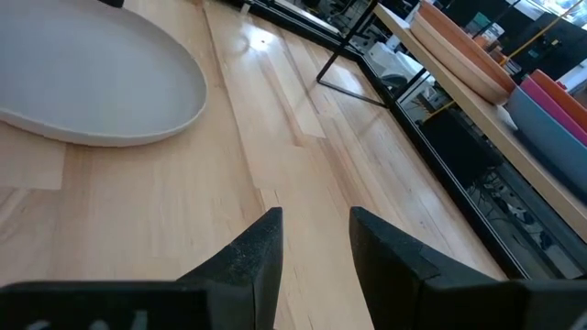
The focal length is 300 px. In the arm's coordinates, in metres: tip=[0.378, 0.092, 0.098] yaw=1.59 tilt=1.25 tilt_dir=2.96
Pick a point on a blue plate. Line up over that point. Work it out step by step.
Blue plate: at (557, 149)
Going straight down, the gripper lands at: (212, 321)
Error right in the picture ≈ 0.247 m
Error up in the picture ≈ 0.146 m
Picture right, in the arm's axes = (cos(yaw), sin(yaw)) = (cos(1.59), sin(1.59)) = (-0.019, 1.000)
Picture up, in the arm's axes = (-sin(yaw), cos(yaw)) = (-1.000, -0.019)
Move = error right × picture right + error up × picture up = 0.247 × (-0.019, 1.000) + 0.146 × (-1.000, -0.019) = (-0.151, 0.244) m
New position = tip + move = (0.378, 0.092) + (-0.151, 0.244) = (0.227, 0.336) m
Distance to move = √((-0.151)² + 0.244²) = 0.287 m
Lined up to begin with (within 0.02 m)? 0.287 ≥ 0.02, so no
